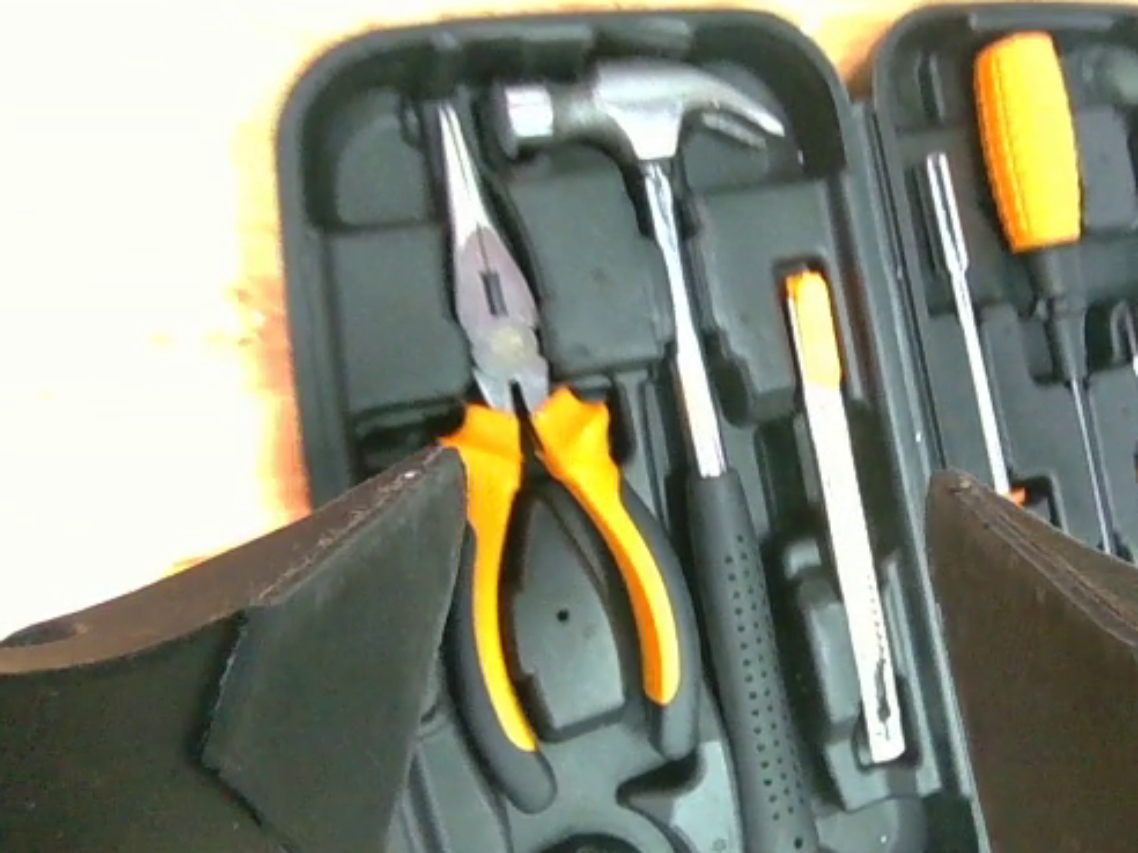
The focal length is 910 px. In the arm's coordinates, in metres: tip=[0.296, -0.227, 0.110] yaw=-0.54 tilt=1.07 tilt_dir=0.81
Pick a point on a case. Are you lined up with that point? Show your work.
Case: at (639, 835)
Going straight down, the gripper lands at: (583, 488)
Error right in the picture ≈ 0.023 m
Error up in the picture ≈ -0.085 m
Picture right, in the arm's axes = (cos(yaw), sin(yaw)) = (cos(-0.54), sin(-0.54)) = (0.858, -0.514)
Picture up, in the arm's axes = (-sin(yaw), cos(yaw)) = (0.514, 0.858)
Move = error right × picture right + error up × picture up = 0.023 × (0.858, -0.514) + (-0.085) × (0.514, 0.858) = (-0.024, -0.085) m
Target = tip + move = (0.296, -0.227) + (-0.024, -0.085) = (0.272, -0.312) m
Distance to move = √((-0.024)² + (-0.085)²) = 0.088 m
Lined up (within 0.02 m)? 0.088 ≥ 0.02, so no
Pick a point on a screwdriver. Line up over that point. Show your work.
Screwdriver: at (1023, 109)
Going straight down, the gripper lands at: (583, 488)
Error right in the picture ≈ 0.127 m
Error up in the picture ≈ 0.116 m
Picture right, in the arm's axes = (cos(yaw), sin(yaw)) = (cos(-0.54), sin(-0.54)) = (0.858, -0.514)
Picture up, in the arm's axes = (-sin(yaw), cos(yaw)) = (0.514, 0.858)
Move = error right × picture right + error up × picture up = 0.127 × (0.858, -0.514) + 0.116 × (0.514, 0.858) = (0.169, 0.034) m
Target = tip + move = (0.296, -0.227) + (0.169, 0.034) = (0.465, -0.193) m
Distance to move = √(0.169² + 0.034²) = 0.172 m
Lined up already (within 0.02 m)? 0.172 ≥ 0.02, so no
